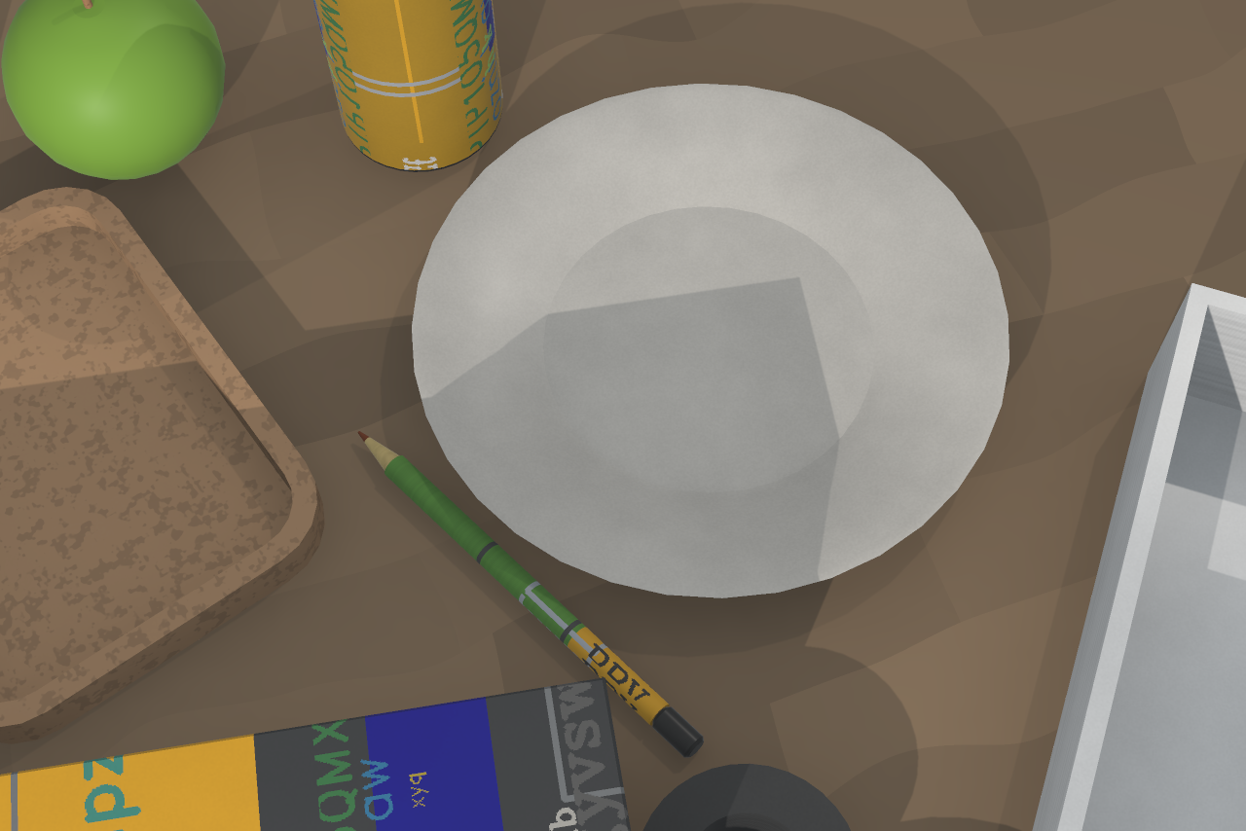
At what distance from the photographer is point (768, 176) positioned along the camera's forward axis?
0.582m

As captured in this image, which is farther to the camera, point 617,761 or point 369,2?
point 369,2

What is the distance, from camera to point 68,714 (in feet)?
1.657

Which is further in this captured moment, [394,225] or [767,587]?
[394,225]

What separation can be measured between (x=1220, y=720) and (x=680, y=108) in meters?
0.247

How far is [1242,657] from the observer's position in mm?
511

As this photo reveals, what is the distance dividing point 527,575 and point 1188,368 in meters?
0.191

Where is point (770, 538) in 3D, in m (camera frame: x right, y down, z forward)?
(0.042, 0.035, 0.520)

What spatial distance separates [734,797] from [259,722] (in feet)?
0.439

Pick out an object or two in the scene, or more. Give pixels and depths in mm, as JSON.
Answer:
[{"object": "pen", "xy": [538, 600], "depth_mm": 517}]

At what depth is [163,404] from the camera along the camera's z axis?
0.553 m

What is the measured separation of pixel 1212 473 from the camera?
1.766 feet

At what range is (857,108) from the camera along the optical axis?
606mm

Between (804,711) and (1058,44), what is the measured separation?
252 mm

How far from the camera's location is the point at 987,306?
550 millimetres

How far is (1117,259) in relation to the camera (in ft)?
1.893

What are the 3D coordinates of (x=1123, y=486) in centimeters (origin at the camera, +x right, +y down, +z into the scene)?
(14.4, 2.0, 52.8)

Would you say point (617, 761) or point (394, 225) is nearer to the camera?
point (617, 761)
